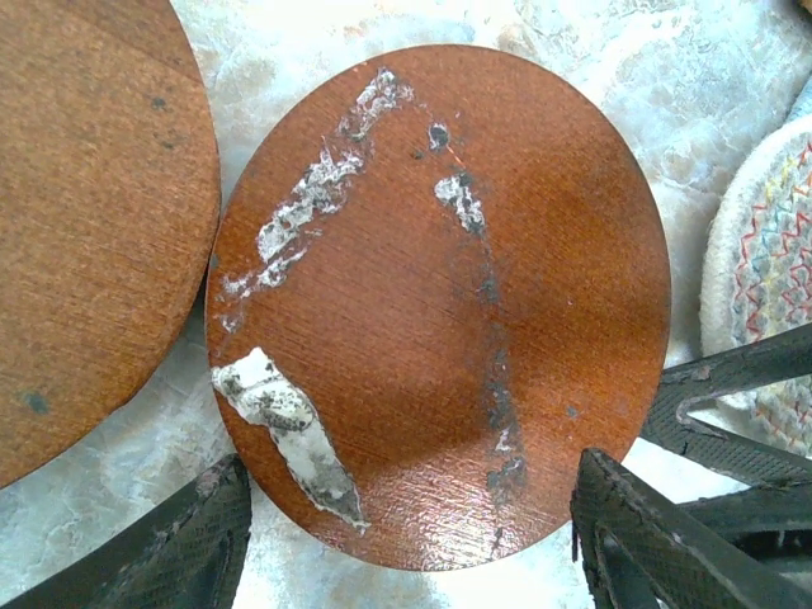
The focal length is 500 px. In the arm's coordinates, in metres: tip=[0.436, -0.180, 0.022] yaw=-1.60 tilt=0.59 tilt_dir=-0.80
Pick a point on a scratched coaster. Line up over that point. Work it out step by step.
Scratched coaster: at (435, 322)
Spot straight below the gripper: (404, 472)
Gap right in the picture ≈ 0.006 m
Gap up in the picture ≈ 0.030 m
Picture right, in the arm's axes = (cos(yaw), sin(yaw)) = (cos(-1.60), sin(-1.60)) = (-0.029, -1.000)
Picture up, in the arm's axes = (-sin(yaw), cos(yaw)) = (1.000, -0.029)
Move = gap right * picture right + gap up * picture up = 0.006 * (-0.029, -1.000) + 0.030 * (1.000, -0.029) = (0.030, -0.007) m
Target = tip + move = (0.436, -0.180) + (0.030, -0.007) = (0.466, -0.187) m
Distance to move = sqrt(0.030^2 + (-0.007)^2) = 0.031 m
Already lined up (within 0.02 m)? 0.031 >= 0.02, so no
